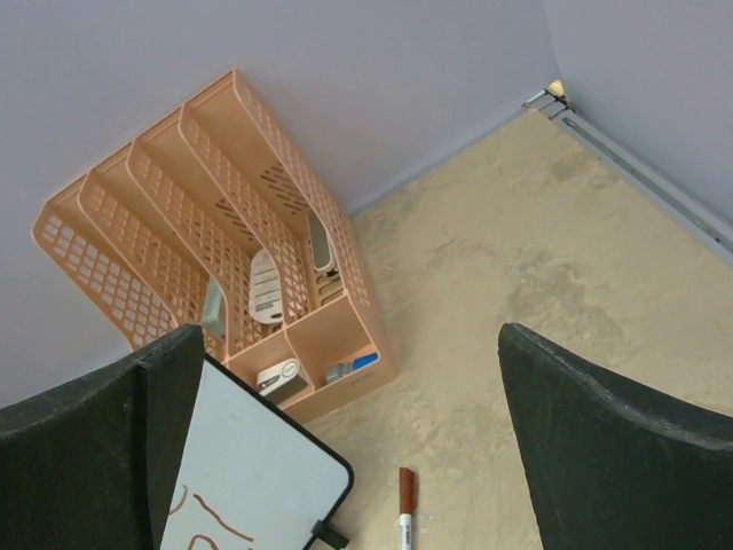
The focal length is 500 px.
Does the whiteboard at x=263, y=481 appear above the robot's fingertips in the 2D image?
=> no
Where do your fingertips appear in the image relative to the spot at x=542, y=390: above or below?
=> above
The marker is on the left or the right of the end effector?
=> right
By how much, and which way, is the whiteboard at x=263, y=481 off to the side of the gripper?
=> left by 80 mm
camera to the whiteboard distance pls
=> 441 mm
